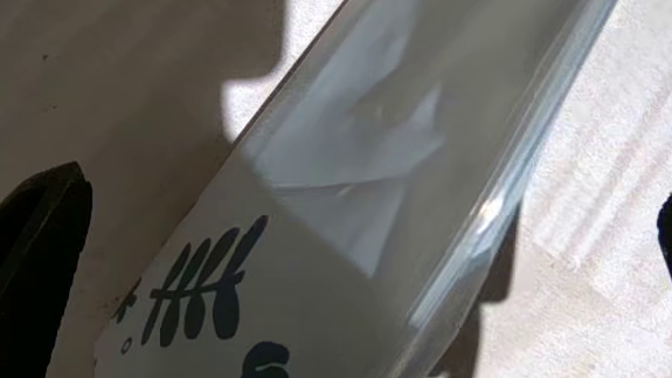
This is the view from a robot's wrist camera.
For the spot at x=240, y=239 and the spot at x=253, y=16, which is farther from the camera?
the spot at x=253, y=16

If you measured straight from the spot at x=74, y=8 to the spot at x=655, y=191 with a ruler, what would you get?
15 cm

Find the distance between the spot at x=655, y=191 and the camera.
20 cm

Estimate depth: the spot at x=11, y=68.
17 cm

